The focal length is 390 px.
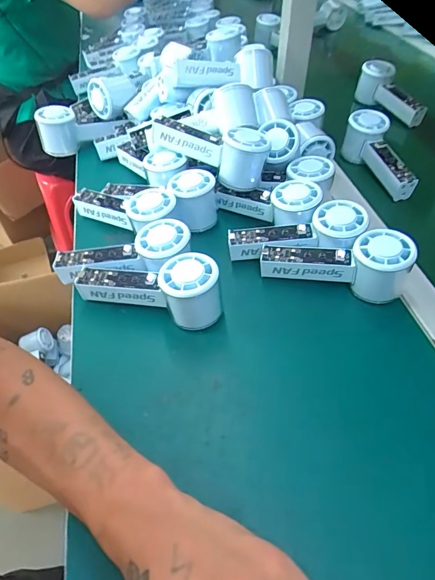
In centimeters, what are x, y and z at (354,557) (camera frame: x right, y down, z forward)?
(9.8, 19.1, 27.5)

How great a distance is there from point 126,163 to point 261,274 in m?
0.299

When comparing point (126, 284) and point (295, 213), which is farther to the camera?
point (295, 213)

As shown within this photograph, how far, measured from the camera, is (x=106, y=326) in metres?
0.413

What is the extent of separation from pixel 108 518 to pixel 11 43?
1.053 meters

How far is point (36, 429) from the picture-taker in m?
0.282

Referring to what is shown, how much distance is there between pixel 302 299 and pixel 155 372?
0.578ft

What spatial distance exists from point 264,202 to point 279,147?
7.4cm

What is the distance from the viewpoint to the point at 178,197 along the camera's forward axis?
455 mm

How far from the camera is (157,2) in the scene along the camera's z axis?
3.719ft

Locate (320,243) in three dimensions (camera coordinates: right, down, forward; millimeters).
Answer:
(111, -49, 419)

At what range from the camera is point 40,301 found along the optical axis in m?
0.913

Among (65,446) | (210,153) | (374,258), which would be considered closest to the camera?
(65,446)

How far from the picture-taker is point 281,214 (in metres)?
0.441

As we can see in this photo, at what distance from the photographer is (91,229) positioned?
0.528 meters

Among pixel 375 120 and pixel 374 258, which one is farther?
pixel 375 120

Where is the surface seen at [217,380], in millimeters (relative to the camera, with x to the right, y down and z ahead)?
(0, 85, 363)

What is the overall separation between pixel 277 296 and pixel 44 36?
0.877 meters

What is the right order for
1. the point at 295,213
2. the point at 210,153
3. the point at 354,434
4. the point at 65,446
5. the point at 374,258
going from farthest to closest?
the point at 210,153
the point at 295,213
the point at 374,258
the point at 354,434
the point at 65,446

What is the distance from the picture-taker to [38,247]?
1525 mm

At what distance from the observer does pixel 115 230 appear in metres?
0.507

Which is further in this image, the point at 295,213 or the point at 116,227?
the point at 116,227

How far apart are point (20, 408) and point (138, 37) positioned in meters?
0.868
